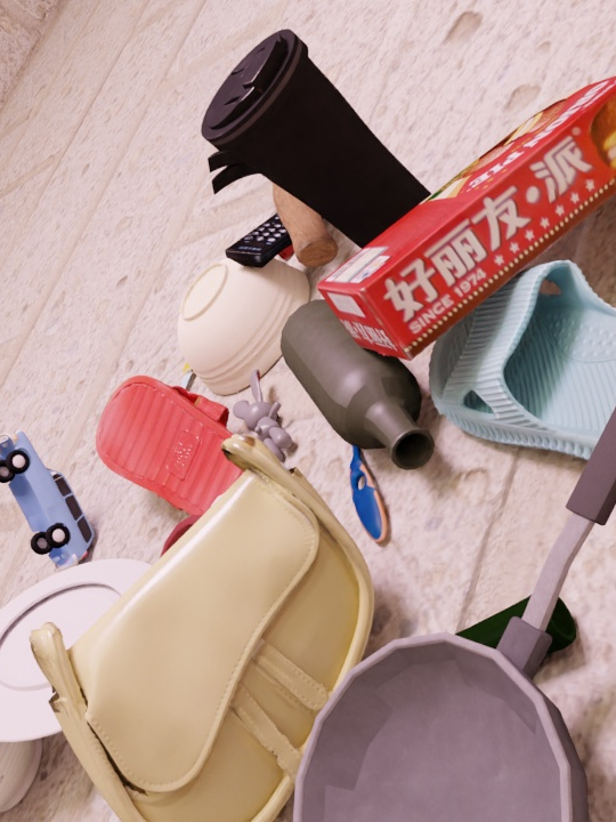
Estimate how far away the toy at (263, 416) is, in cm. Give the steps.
Edge pixels: (250, 377), (295, 450)
Physical size across the view ≈ 7.5 cm
Size in the image = √((295 − 250)² + (450 − 377)²) = 86 px
Focal length ≈ 1050 px
Distance = focal length × physical size / size in the image = 1050 × 7.5 / 86 = 91.6 cm
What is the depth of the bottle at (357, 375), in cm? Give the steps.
Edge pixels: (290, 316), (430, 458)
Physical size across the view ≈ 15.1 cm
Size in the image = √((430 − 290)² + (458 − 316)²) = 199 px
Distance = focal length × physical size / size in the image = 1050 × 15.1 / 199 = 79.7 cm
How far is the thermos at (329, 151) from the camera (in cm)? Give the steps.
Edge pixels: (228, 76), (368, 244)
Physical size across the view ≈ 18.0 cm
Size in the image = √((368 − 228)² + (244 − 76)²) = 219 px
Distance = focal length × physical size / size in the image = 1050 × 18.0 / 219 = 86.3 cm
